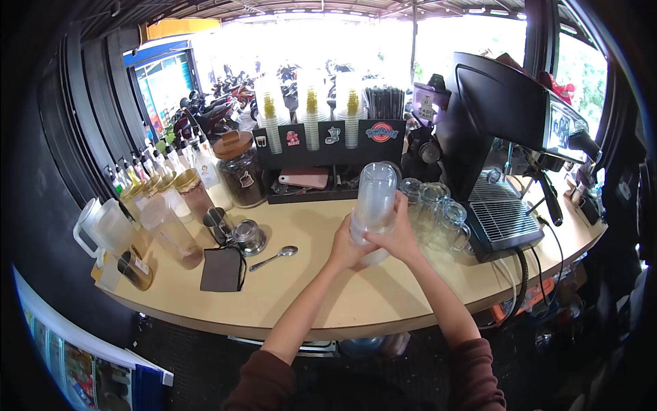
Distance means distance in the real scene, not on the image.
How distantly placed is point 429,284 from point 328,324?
219mm

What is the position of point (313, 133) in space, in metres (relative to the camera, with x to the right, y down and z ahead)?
(-0.053, -0.214, 0.541)

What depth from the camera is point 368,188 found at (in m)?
0.364

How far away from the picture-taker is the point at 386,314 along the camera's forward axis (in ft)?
1.315

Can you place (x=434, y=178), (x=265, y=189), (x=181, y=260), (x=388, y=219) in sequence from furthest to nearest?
(x=265, y=189), (x=434, y=178), (x=181, y=260), (x=388, y=219)

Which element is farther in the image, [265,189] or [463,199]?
[265,189]

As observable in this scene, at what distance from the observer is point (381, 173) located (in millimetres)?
350

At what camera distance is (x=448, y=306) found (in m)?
0.299

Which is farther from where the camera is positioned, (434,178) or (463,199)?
(434,178)

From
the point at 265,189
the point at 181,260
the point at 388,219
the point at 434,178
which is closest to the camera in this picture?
the point at 388,219

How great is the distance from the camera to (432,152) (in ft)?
1.621

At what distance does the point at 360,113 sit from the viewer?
512 mm

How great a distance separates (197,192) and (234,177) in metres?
0.136

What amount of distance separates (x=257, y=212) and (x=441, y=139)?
59.9 centimetres

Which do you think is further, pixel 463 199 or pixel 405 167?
pixel 405 167

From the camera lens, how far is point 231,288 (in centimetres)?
44.3

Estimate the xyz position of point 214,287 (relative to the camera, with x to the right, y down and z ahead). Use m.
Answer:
(-0.296, 0.188, 0.441)

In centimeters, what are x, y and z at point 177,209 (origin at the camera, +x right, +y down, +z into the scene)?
(-55.6, -0.9, 60.1)

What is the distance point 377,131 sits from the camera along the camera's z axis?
513 millimetres

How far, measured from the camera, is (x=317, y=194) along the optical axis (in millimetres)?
615

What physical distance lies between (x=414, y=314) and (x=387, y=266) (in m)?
0.133

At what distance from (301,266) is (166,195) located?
475 millimetres

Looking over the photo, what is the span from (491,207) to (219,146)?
787 mm
